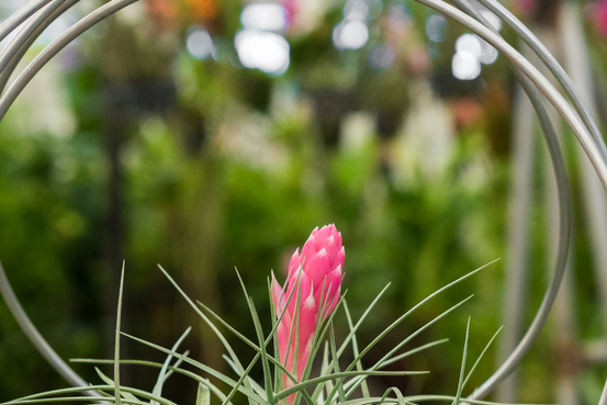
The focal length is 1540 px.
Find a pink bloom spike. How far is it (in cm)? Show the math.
Position in the image: (306, 300)
Edge pixels: (289, 400), (328, 225)
Apparent span = sqrt((328 - 289)^2 + (400 - 225)^2) = 179 px
True span: about 6.0 cm
Distance from the camera = focal length * true span / apparent span = 1540 * 6.0 / 179 = 51.6 cm
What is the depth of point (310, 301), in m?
0.512
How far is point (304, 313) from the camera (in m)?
0.514
